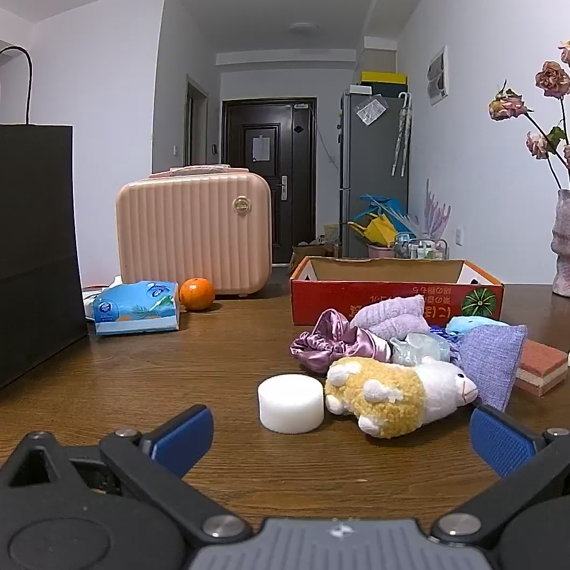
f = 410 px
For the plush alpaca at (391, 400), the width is 59 millimeters.
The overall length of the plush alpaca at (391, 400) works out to 135 millimeters.
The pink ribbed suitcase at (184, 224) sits 711 millimeters from the camera.
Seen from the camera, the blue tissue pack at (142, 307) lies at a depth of 557 millimeters.
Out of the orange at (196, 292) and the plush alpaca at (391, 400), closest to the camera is the plush alpaca.
